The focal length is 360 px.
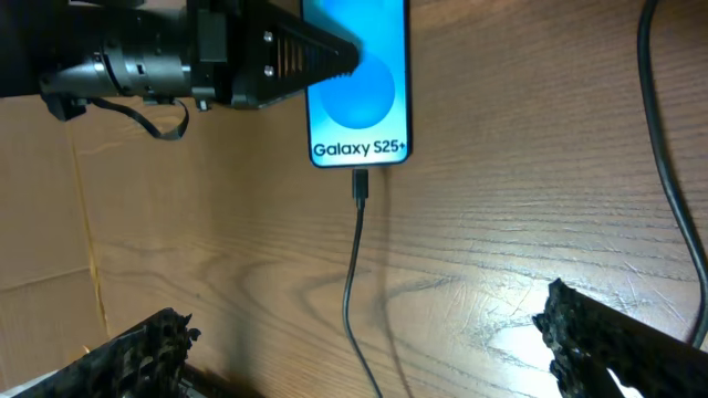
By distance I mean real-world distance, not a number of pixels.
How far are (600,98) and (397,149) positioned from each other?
0.418 ft

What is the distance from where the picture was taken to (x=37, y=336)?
74.8 centimetres

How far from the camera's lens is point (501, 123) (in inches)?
9.05

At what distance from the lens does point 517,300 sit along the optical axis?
0.240 metres

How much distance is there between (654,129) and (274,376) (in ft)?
1.429

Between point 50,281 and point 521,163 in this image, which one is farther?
point 50,281

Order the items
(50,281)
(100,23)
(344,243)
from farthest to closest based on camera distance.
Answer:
(50,281), (344,243), (100,23)

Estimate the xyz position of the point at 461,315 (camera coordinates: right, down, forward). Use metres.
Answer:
(0.083, 0.089, 0.268)

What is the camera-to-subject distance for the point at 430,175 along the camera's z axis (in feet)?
0.873

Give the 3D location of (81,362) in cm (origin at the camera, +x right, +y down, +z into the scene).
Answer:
(-5.1, 3.1, 6.7)

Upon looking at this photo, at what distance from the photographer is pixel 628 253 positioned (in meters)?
0.198

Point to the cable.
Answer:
(347, 310)

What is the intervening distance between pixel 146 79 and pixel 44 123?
2.513 feet

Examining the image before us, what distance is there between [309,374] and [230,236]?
0.617 ft

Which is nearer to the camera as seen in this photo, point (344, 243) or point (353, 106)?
point (353, 106)

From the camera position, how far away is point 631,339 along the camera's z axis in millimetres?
65

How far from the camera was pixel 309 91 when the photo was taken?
0.924ft

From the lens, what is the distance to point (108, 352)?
7.1cm
